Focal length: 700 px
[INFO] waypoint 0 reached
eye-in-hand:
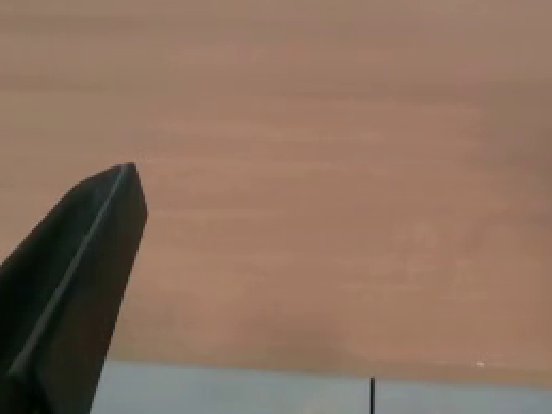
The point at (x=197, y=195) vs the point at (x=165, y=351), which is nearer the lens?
point at (x=165, y=351)

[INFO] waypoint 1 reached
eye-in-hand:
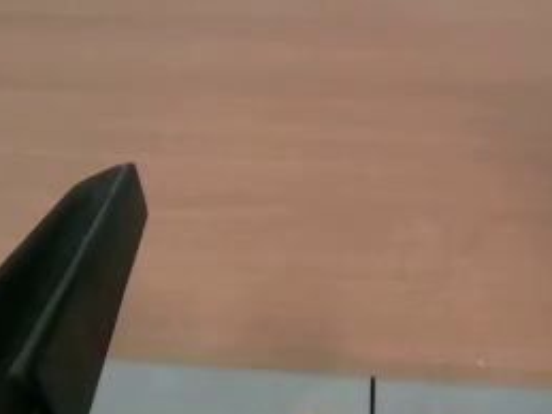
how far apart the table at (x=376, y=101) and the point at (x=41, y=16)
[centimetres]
33.9

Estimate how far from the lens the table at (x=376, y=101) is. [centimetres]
54.6

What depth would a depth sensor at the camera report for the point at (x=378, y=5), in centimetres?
67.9

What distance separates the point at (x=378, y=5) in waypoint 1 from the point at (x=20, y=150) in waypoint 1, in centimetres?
35.9

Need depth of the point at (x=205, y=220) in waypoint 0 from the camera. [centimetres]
45.0

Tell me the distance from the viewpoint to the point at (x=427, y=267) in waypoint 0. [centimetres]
41.0

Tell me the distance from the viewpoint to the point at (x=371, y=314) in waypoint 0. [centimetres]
38.5

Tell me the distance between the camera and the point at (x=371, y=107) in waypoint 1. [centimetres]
54.0

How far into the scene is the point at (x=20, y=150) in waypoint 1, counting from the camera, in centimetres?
51.7

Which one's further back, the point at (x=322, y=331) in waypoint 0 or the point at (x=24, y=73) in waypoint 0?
point at (x=24, y=73) in waypoint 0

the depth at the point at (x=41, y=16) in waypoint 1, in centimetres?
68.1

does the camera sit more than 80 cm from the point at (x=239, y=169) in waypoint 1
no

